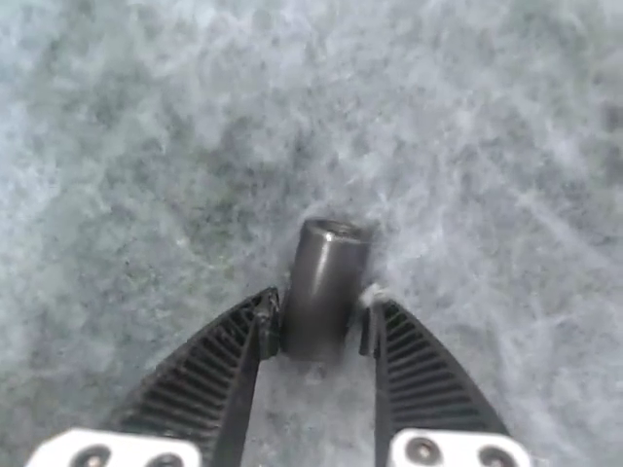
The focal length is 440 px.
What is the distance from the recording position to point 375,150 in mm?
119

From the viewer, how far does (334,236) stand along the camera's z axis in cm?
11.6

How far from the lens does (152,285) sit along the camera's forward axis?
12.7cm

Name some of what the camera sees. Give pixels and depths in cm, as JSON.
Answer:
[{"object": "black sleeve", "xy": [326, 273], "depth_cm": 11.7}]

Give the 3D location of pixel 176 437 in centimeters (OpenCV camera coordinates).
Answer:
(-2.6, 3.6, 7.8)

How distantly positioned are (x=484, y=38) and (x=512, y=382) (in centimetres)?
9.7

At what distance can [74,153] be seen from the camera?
0.120m

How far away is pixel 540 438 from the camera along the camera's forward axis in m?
0.133

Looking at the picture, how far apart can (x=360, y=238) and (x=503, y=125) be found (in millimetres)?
48

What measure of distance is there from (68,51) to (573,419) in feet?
0.580

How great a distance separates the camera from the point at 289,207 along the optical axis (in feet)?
0.401

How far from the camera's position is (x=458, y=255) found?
12.4cm

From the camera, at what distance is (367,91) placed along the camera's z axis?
0.116 meters

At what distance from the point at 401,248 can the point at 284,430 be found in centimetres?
6.6

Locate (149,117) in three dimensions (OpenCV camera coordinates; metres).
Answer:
(-0.046, -0.031, 0.118)
